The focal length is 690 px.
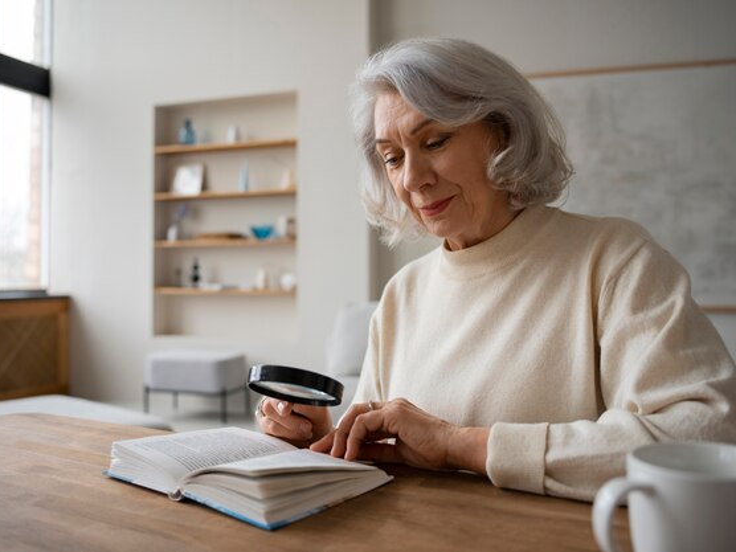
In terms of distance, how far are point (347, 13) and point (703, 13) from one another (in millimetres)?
2387

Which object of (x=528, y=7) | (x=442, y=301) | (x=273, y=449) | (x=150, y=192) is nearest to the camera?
(x=273, y=449)

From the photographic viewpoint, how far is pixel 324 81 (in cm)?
507

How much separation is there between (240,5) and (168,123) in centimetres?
116

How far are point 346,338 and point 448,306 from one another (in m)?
2.77

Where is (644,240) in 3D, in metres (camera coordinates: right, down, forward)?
(0.44, -0.06, 1.11)

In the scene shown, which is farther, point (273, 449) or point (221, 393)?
point (221, 393)

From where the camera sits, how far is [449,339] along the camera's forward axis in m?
1.28

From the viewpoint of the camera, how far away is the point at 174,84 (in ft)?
18.2

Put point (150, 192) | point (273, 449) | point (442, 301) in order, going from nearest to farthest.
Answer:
point (273, 449)
point (442, 301)
point (150, 192)

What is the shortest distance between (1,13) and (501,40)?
4008mm

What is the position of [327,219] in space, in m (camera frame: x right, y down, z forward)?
(-0.30, -0.42, 5.06)

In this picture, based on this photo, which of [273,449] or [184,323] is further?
[184,323]

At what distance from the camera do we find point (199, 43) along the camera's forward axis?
215 inches

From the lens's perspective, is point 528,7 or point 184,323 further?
point 184,323

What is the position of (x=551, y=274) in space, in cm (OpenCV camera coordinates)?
(32, 0, 120)

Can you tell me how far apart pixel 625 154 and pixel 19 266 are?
193 inches

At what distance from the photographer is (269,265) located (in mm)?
5557

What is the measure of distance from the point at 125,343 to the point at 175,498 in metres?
5.15

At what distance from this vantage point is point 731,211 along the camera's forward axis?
437cm

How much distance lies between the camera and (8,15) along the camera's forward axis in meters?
5.67

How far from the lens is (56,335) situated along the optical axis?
228 inches

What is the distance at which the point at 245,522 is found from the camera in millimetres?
809
